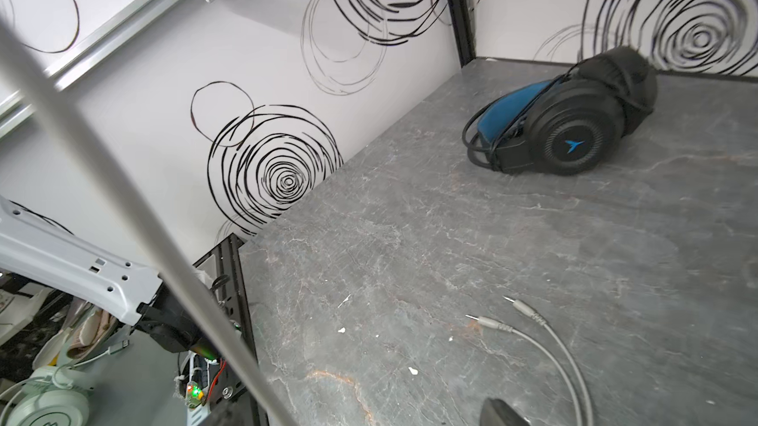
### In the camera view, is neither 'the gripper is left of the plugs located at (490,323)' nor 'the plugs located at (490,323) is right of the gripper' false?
yes

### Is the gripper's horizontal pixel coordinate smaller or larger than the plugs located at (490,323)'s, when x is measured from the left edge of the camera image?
smaller

